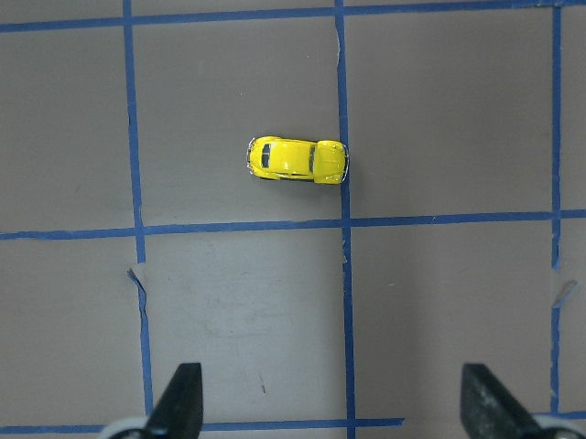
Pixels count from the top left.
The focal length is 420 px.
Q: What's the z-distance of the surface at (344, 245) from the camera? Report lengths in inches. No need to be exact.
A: About 19 in.
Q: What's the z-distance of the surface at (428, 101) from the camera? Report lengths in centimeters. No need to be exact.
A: About 48 cm.
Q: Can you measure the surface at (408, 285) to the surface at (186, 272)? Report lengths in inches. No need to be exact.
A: About 10 in.
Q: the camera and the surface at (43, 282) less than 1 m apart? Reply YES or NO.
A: YES.
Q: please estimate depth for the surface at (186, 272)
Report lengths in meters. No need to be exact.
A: About 0.50 m.
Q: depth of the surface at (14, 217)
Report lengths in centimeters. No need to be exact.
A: About 49 cm.
